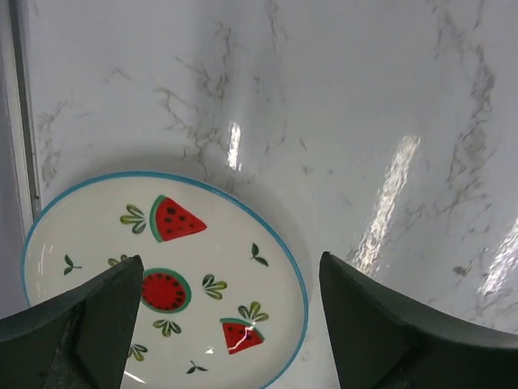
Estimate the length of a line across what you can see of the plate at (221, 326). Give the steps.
Real span ≈ 20.4 cm
Opposite edges: (71, 189), (271, 381)
Span in pixels = √((271 − 71)² + (381 − 189)²) = 277 px
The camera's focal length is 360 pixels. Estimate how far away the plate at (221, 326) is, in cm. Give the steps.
Depth = focal length × real span ÷ span in pixels = 360 × 20.4 ÷ 277 = 26.5 cm
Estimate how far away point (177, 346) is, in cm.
29.1
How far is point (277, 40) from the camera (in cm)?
18.8
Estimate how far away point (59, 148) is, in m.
0.230
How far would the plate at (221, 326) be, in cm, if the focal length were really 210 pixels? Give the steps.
Depth = focal length × real span ÷ span in pixels = 210 × 20.4 ÷ 277 = 15.5 cm
